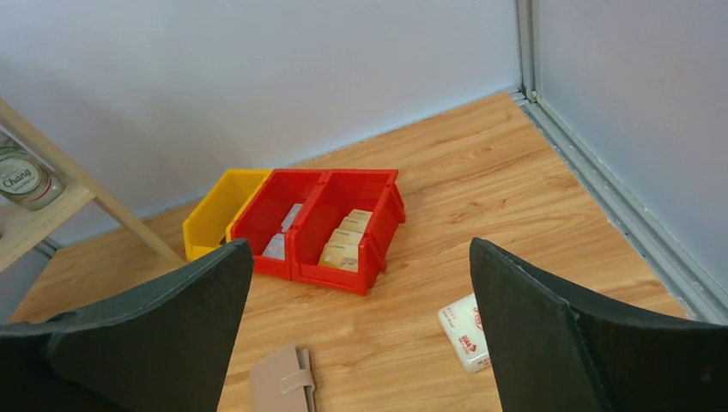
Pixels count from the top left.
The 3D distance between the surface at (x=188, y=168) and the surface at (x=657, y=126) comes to 81.9 cm.
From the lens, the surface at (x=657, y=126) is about 40.6 cm away.
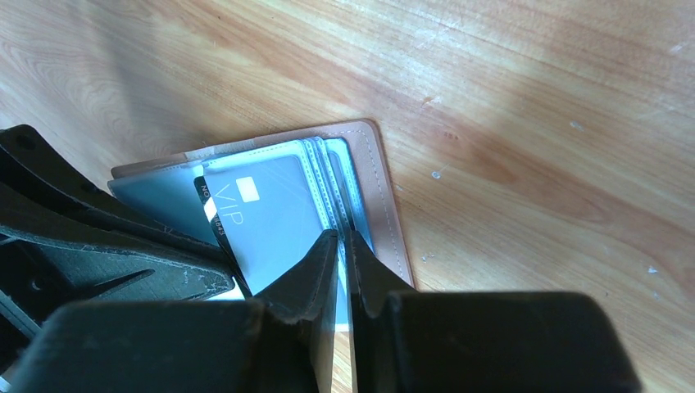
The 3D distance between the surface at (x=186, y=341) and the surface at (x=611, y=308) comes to 13.3 cm.
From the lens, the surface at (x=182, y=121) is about 19.1 cm away.
